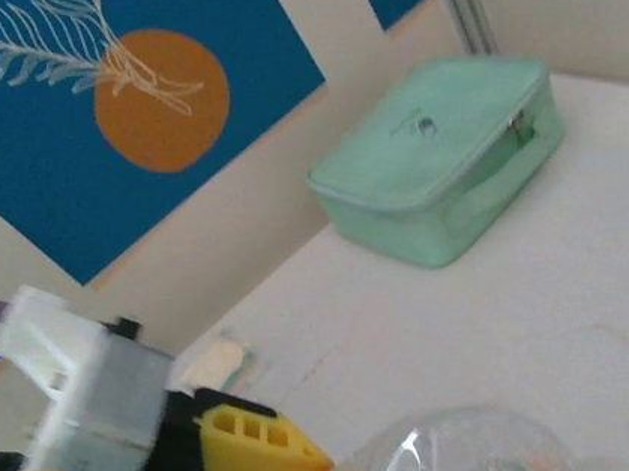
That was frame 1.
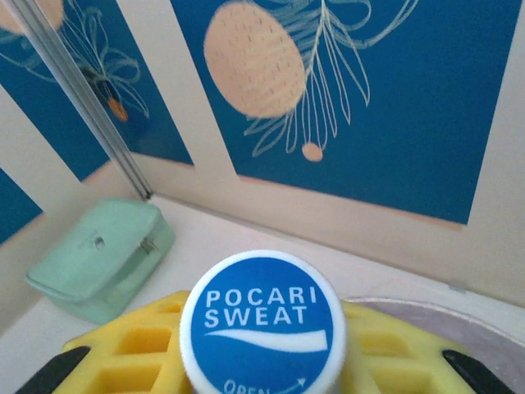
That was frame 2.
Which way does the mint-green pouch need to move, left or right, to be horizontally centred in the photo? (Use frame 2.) right
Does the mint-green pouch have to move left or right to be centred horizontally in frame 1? left
